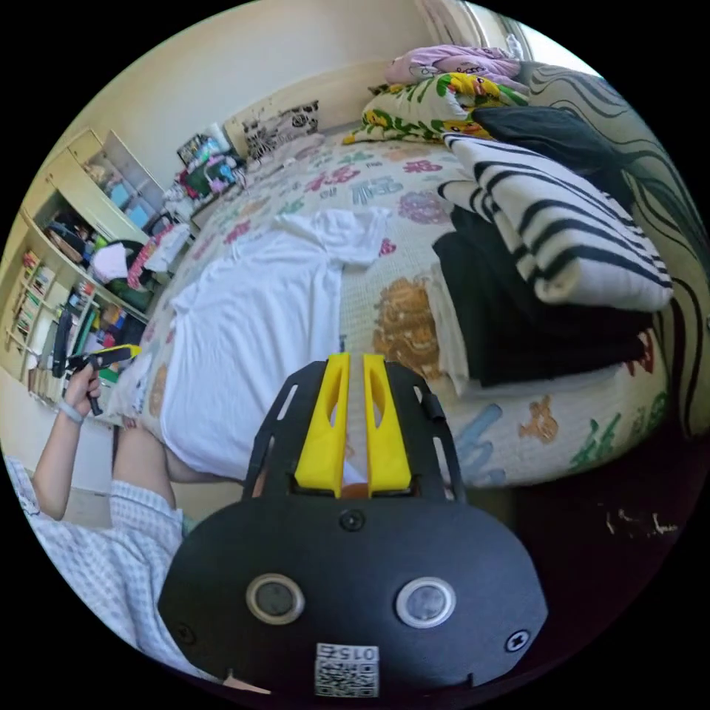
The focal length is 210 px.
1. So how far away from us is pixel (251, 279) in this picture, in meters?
0.447 meters.
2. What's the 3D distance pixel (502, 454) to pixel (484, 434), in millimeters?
40 millimeters.
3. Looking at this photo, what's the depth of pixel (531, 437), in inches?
7.8 inches.
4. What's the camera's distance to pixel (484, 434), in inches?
8.5 inches.
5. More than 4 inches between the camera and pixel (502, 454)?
Yes.
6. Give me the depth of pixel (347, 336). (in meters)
0.313 meters.
